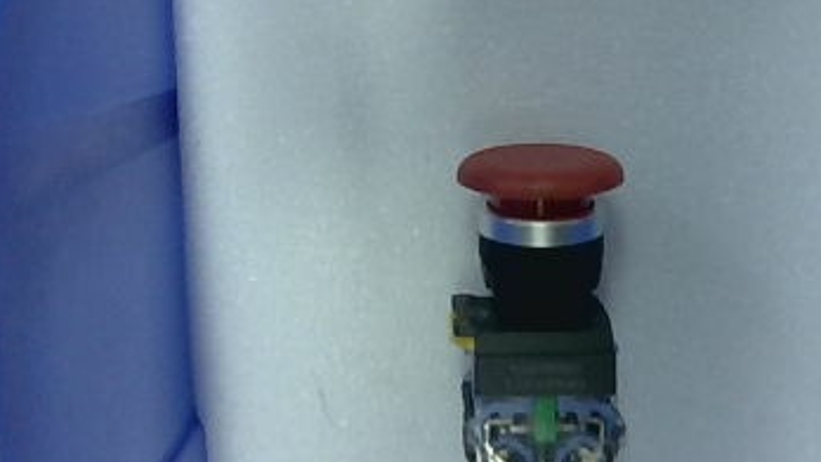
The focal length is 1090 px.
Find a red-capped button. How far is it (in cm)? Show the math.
Location: (534, 182)
Opposite edges: (461, 181), (621, 181)
Size in pixels = 621 - 461 = 160 px
Actual size ≈ 3.7 cm
Depth = focal length · actual size / size in pixels = 1090 · 3.7 / 160 = 25.2 cm
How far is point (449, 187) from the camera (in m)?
0.271
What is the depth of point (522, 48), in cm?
26.8
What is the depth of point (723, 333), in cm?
27.7
